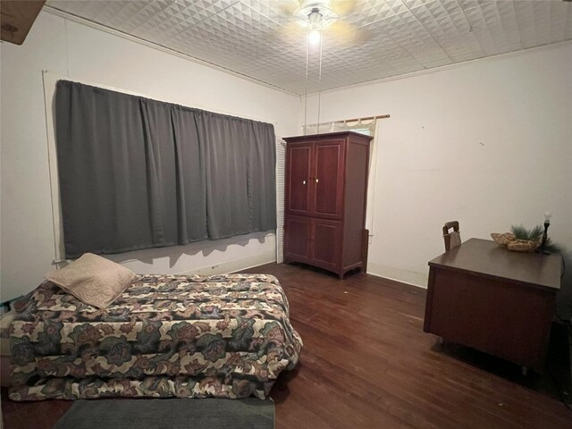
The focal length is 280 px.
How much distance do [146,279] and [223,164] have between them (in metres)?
1.71

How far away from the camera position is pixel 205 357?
68.6 inches

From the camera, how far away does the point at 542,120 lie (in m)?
2.68

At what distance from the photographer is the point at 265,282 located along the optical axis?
2.33 m

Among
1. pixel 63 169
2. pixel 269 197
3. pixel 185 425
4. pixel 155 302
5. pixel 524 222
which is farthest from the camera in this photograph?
pixel 269 197

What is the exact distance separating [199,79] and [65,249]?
2280 mm

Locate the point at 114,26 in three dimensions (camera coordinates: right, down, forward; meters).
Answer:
(-1.55, -1.70, 2.51)

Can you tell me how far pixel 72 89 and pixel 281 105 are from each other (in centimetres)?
264

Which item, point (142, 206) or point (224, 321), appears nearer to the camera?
point (224, 321)

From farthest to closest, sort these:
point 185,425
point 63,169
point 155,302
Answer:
point 63,169
point 155,302
point 185,425

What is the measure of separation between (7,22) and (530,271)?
3117mm

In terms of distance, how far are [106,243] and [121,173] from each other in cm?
69

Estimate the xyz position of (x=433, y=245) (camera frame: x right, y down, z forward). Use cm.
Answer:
(181, 38, 340)

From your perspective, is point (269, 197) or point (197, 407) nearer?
point (197, 407)

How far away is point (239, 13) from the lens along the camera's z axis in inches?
88.3

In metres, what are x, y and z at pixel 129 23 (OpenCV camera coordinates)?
(-1.39, -1.69, 2.45)

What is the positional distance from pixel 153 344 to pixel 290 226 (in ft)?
8.89

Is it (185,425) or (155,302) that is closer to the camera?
(185,425)

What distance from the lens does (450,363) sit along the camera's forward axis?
2086 mm

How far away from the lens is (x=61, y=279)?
6.14ft

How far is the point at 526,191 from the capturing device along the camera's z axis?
110 inches

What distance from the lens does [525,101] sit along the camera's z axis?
2.75 metres

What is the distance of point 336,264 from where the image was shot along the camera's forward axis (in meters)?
3.68
